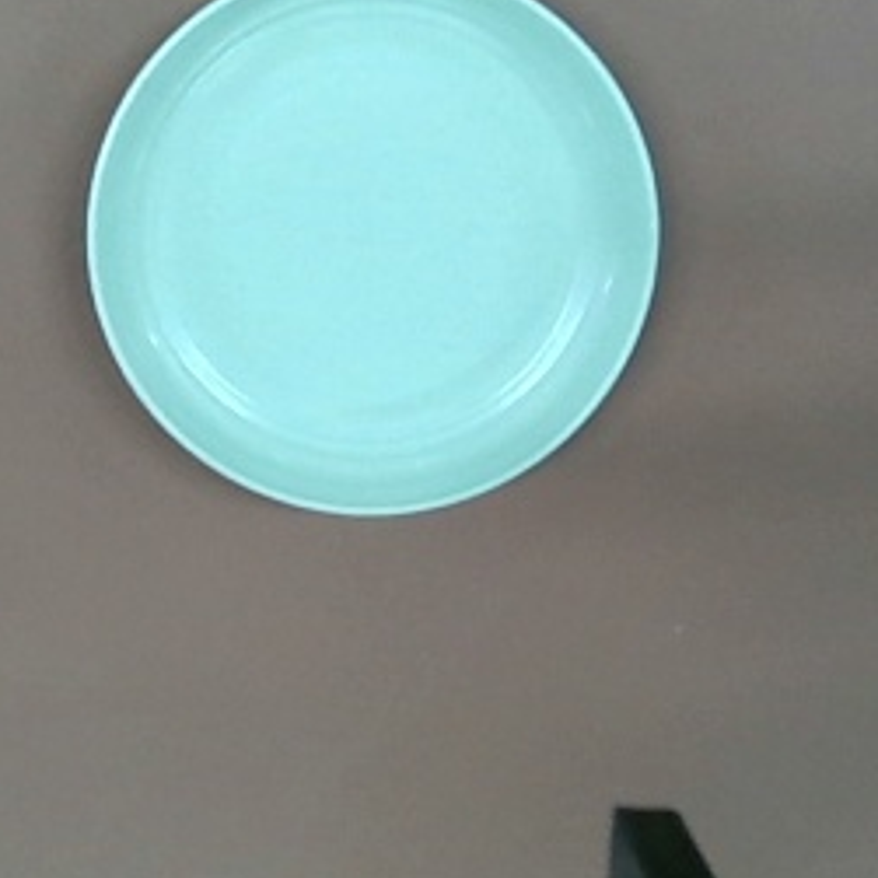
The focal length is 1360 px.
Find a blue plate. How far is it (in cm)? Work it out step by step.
Location: (379, 225)
Opposite edges: (89, 234), (655, 234)
Size in the image = 655 − 89 = 566 px
True size ≈ 19.8 cm
Depth = focal length × true size / size in the image = 1360 × 19.8 / 566 = 47.6 cm
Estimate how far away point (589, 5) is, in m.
0.475
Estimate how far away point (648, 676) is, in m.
0.539
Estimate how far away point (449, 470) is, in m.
0.503
